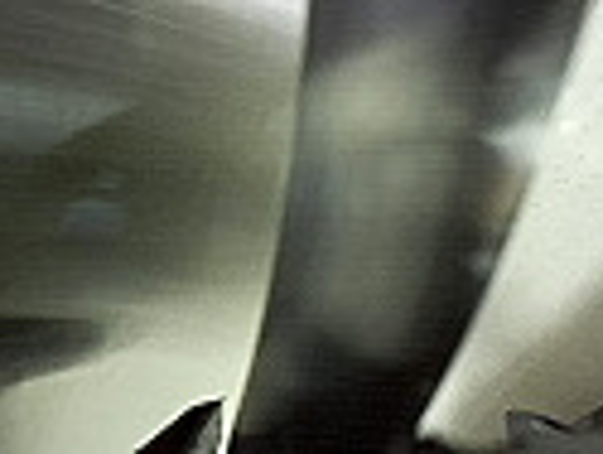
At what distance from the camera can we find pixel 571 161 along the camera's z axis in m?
0.59

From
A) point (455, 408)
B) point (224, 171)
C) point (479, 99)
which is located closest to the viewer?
point (479, 99)

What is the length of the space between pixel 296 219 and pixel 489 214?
33mm

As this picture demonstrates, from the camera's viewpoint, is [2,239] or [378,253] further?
[2,239]

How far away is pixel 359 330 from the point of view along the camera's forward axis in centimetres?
7.7

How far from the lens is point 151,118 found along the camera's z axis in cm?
14.1

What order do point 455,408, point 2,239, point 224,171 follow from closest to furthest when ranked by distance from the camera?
point 2,239 < point 224,171 < point 455,408

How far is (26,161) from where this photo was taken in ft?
0.39

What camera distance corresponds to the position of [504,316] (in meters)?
0.67

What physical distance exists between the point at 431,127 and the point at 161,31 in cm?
9.9

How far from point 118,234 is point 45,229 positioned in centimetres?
2.7

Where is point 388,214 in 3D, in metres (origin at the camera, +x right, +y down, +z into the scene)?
(0.014, -0.002, 0.070)

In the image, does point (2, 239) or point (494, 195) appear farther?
point (2, 239)

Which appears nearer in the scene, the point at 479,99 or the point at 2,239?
the point at 479,99

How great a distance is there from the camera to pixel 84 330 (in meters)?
0.17

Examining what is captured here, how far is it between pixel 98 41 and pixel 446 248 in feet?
0.35

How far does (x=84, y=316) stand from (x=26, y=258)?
44 millimetres

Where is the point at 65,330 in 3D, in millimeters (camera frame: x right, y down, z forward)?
(-89, 39, 164)

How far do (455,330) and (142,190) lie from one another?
0.383ft

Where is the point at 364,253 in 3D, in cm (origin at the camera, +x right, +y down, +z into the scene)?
(1.0, 0.4, 7.1)

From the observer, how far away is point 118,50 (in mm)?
123

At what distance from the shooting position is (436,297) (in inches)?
3.03

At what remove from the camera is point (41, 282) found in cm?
14.2
